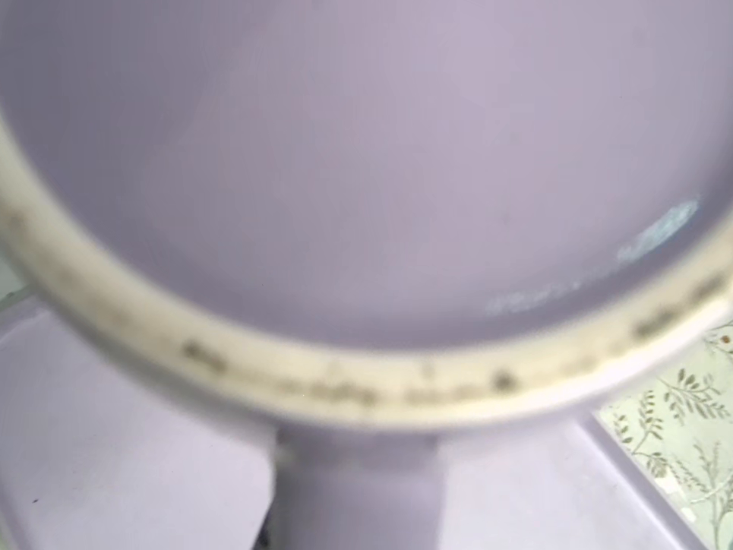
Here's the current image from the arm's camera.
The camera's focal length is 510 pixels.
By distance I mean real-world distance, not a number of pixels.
Please determine how far apart the point at (72, 447) and the point at (49, 512) are.
1.0 inches
Which is nearer to the camera, would you say: the point at (715, 349) or the point at (6, 415)?
A. the point at (715, 349)
B. the point at (6, 415)
B. the point at (6, 415)
The point at (72, 447) is how far from the camera?
A. 37.2 inches
B. 18.9 inches
C. 4.9 inches
D. 9.7 inches
D. 9.7 inches
